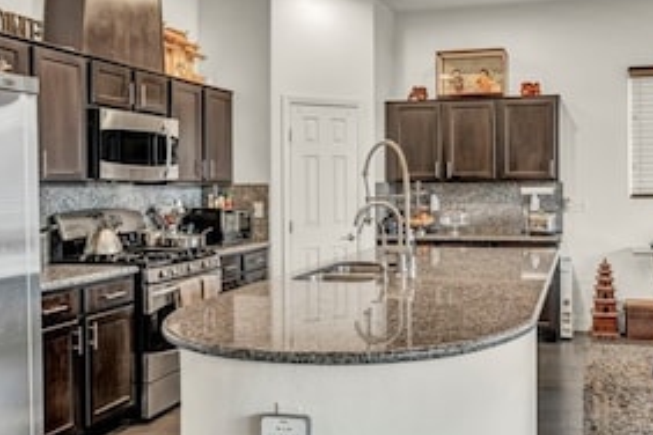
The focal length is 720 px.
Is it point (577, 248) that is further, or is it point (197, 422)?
point (577, 248)

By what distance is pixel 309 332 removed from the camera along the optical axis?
7.02 ft

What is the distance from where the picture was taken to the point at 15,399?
123 inches

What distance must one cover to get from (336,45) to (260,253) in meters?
1.88

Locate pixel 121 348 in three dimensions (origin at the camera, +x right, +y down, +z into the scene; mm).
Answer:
(-1088, 707, 4138)

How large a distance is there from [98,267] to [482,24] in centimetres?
408

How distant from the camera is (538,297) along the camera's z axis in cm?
264

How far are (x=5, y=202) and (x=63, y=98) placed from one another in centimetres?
131

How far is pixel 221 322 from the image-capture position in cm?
229

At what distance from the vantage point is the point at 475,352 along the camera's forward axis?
6.78 ft

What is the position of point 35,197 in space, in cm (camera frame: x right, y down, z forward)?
(-120, -9, 321)

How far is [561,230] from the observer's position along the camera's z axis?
6.20m

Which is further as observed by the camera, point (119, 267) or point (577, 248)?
point (577, 248)

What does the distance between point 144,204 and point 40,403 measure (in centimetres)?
226

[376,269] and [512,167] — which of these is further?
[512,167]

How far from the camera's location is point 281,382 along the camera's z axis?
6.61ft

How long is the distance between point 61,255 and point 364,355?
3.10 metres

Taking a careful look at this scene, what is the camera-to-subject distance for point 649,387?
4.45m

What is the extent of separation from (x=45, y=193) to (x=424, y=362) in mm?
3254

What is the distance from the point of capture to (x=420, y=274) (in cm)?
340

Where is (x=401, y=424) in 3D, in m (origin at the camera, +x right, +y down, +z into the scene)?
(0.22, 0.57, 1.98)

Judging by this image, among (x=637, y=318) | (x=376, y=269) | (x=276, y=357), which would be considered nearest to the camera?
(x=276, y=357)

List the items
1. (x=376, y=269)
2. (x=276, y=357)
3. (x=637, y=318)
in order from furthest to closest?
(x=637, y=318) → (x=376, y=269) → (x=276, y=357)
